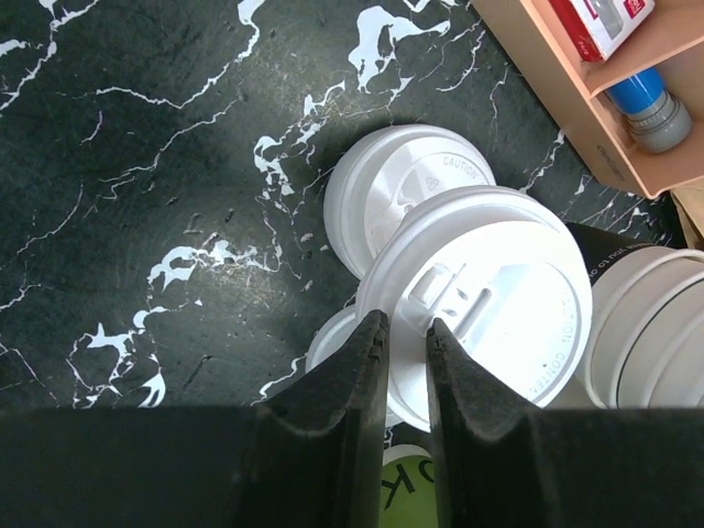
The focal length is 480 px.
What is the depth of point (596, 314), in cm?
20.9
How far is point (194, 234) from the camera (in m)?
0.234
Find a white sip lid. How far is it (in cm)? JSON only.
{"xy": [410, 162], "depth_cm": 22.6}
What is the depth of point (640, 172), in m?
0.298
